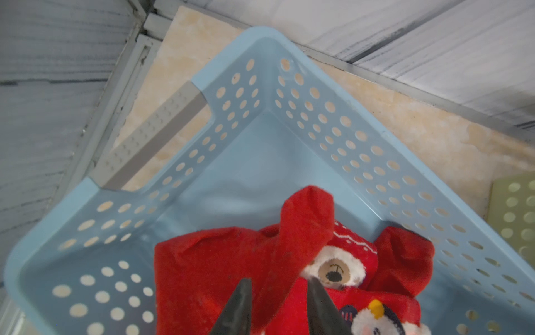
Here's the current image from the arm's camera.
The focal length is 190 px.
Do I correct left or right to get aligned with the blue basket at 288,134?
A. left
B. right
B.

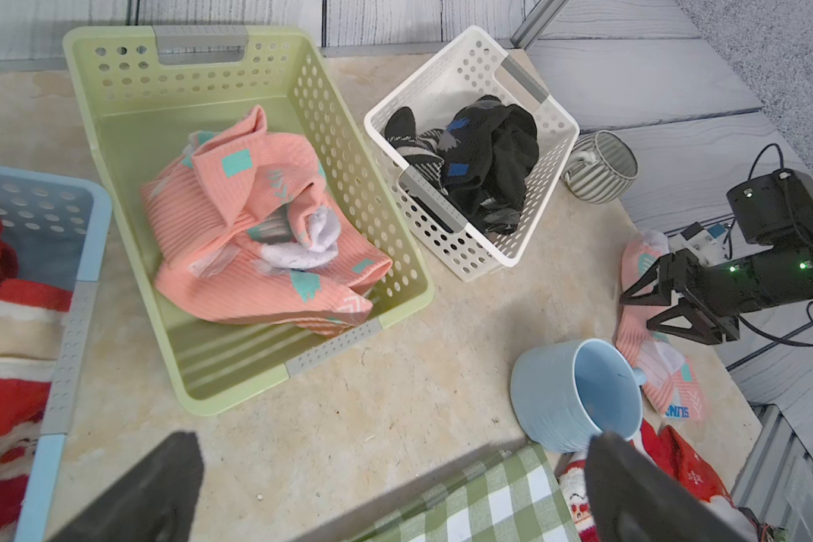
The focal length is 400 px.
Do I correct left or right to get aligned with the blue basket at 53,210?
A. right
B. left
B.

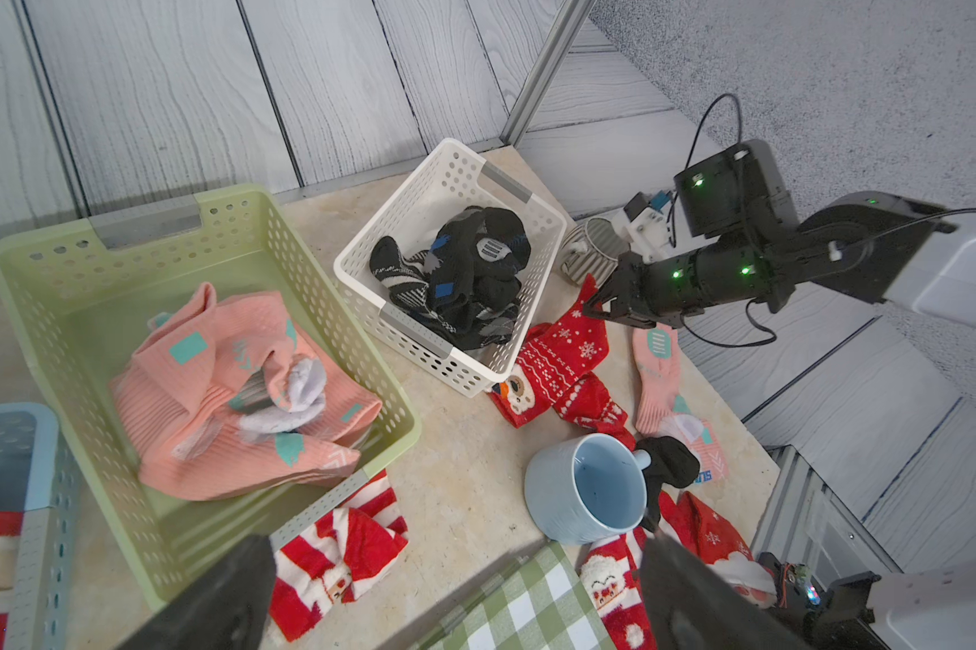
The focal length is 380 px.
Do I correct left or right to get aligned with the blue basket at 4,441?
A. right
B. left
B.

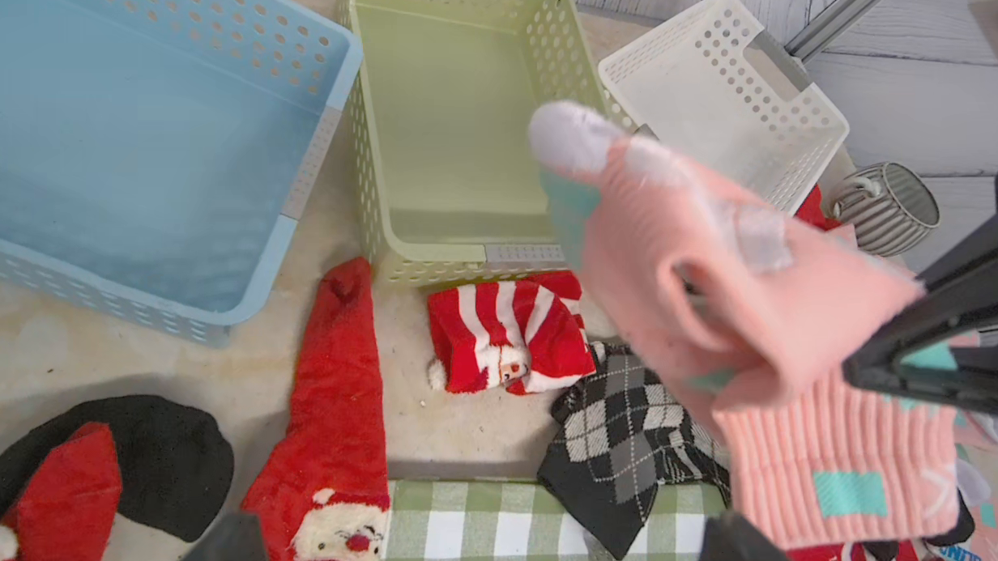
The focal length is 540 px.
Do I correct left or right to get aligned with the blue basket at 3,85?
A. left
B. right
A.

